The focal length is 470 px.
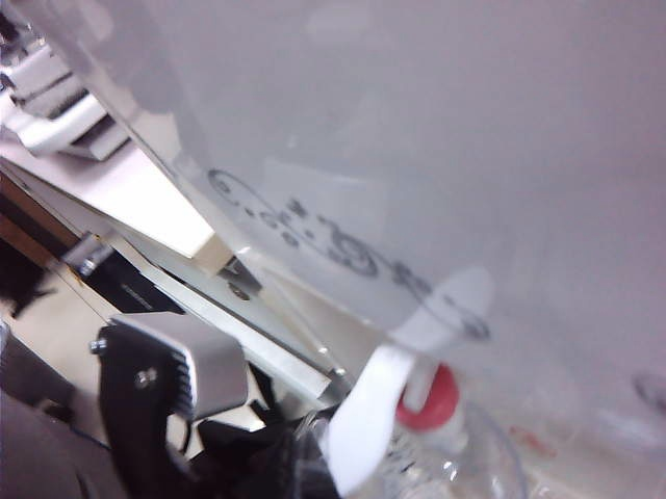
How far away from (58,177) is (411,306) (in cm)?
57.7

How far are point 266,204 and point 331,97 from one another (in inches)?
2.14

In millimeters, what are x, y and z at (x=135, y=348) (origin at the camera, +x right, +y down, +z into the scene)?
(-66, 33, 154)

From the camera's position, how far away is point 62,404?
1492 millimetres

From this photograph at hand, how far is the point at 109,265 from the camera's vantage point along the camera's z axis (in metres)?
1.384

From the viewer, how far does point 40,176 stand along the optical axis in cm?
59.5

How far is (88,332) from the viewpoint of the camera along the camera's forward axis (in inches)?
68.69

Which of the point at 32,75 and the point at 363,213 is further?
the point at 32,75

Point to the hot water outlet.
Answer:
[432, 399]

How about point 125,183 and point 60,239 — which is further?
point 60,239

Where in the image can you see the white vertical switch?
[380,411]

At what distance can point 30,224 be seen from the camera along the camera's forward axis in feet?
7.144

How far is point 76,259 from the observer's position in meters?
1.467

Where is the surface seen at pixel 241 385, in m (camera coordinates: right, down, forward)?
(-0.034, 0.048, 0.165)

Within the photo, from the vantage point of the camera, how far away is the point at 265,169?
0.106 metres

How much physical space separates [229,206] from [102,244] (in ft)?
4.838

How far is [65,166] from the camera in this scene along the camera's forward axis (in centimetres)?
57.3

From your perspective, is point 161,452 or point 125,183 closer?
point 161,452

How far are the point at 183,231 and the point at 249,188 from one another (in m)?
0.238
